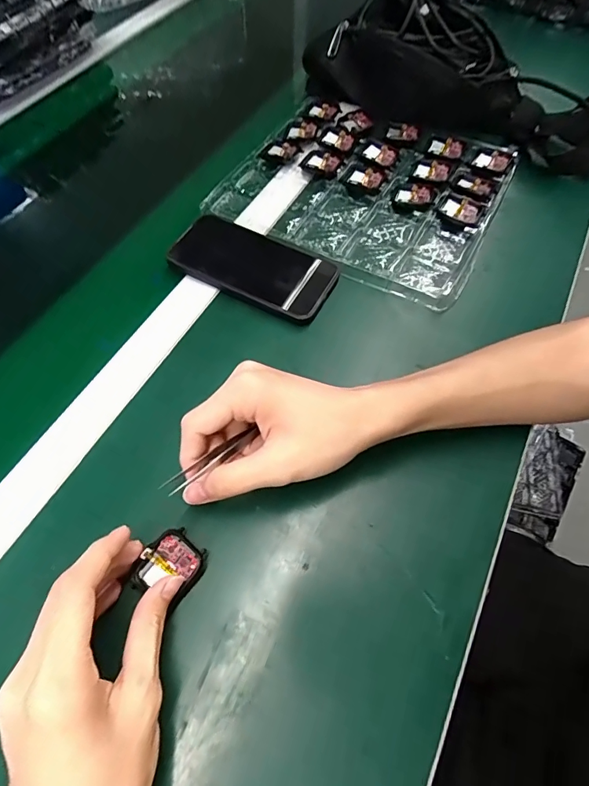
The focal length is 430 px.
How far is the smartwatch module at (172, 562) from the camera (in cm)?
28.7
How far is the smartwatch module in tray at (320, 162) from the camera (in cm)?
50.2
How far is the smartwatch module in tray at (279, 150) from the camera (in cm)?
52.0
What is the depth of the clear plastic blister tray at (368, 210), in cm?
48.9
